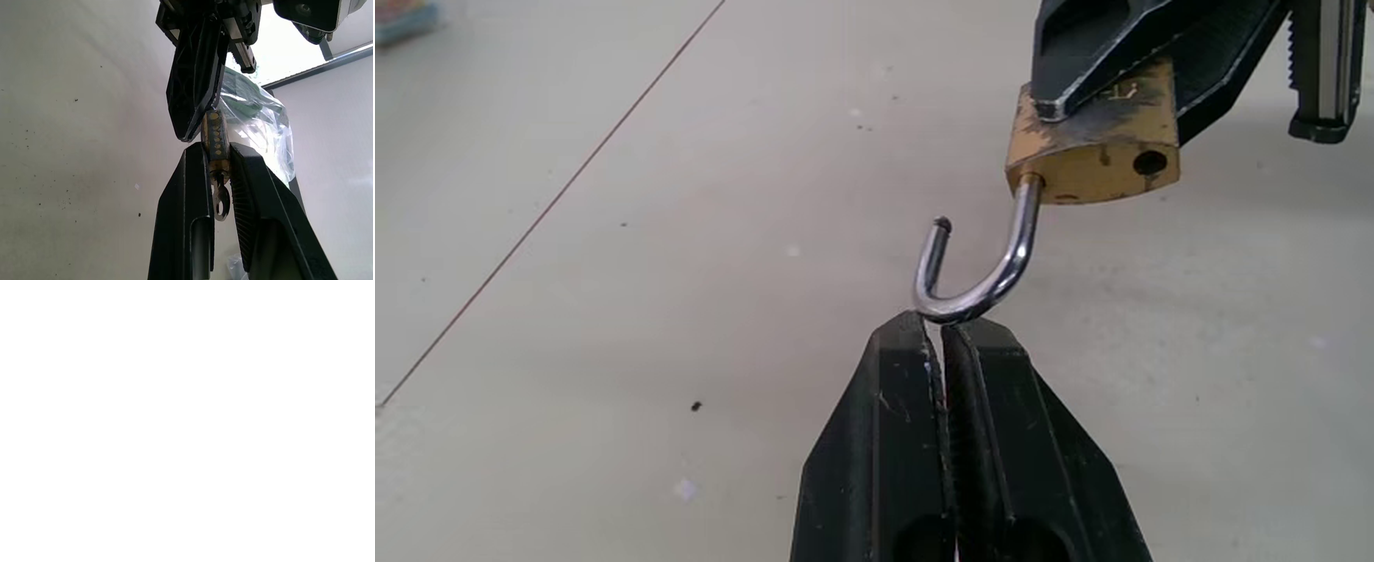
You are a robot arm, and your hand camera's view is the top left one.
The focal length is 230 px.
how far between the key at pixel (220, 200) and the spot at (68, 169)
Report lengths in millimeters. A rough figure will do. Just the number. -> 120
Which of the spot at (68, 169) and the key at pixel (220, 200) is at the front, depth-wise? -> key at pixel (220, 200)
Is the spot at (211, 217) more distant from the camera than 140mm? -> No.
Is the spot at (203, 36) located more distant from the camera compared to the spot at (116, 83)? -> No.
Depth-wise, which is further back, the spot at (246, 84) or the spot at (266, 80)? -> spot at (266, 80)
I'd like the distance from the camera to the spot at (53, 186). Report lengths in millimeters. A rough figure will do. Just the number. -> 146
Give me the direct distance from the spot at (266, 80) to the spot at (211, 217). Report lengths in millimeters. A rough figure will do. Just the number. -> 956
